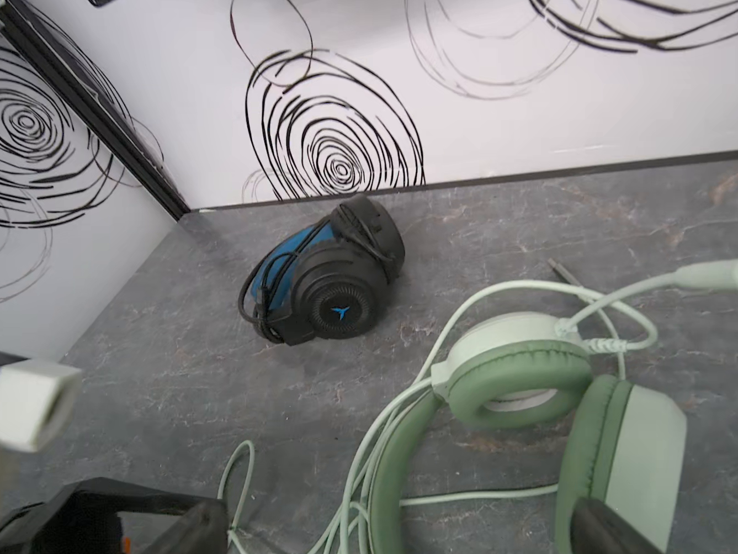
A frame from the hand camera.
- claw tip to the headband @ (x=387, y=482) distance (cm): 19
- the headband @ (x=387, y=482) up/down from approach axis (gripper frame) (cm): 15 down
